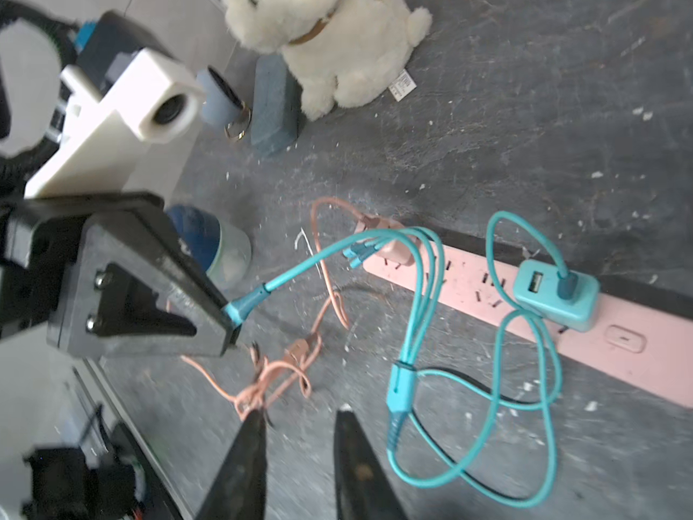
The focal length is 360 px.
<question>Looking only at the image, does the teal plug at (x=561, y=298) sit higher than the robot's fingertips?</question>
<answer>Yes.</answer>
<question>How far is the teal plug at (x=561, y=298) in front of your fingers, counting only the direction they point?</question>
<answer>106 mm.</answer>
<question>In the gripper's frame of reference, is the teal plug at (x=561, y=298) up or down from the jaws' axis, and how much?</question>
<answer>43 mm down.</answer>
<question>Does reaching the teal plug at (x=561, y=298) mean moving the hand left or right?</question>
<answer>Right.</answer>
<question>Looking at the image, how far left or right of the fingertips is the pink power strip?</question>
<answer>207 mm right.</answer>
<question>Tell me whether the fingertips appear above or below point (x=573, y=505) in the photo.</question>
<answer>Above.</answer>
